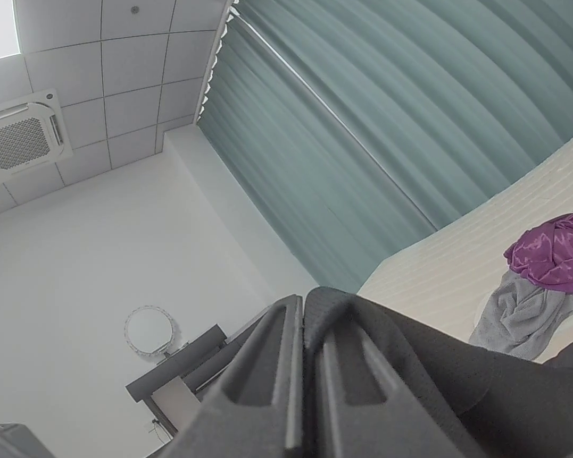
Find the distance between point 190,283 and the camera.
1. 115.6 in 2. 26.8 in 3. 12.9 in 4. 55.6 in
1.
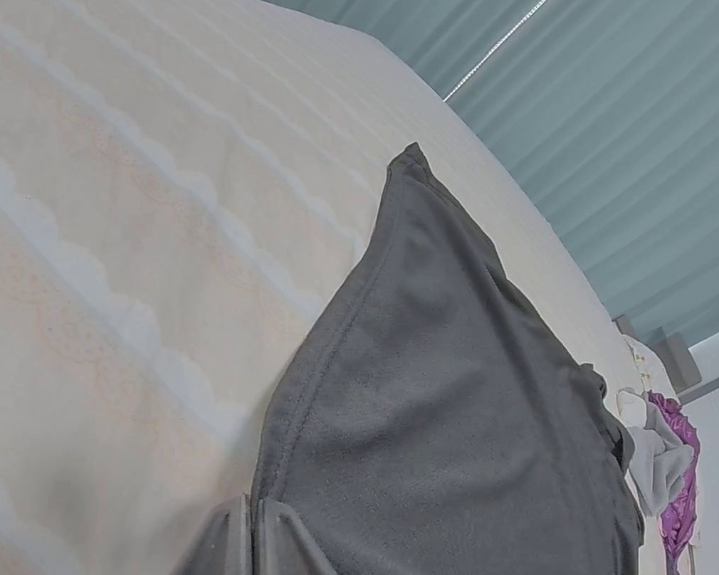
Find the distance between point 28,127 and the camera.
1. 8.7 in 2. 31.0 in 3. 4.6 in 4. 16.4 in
3.
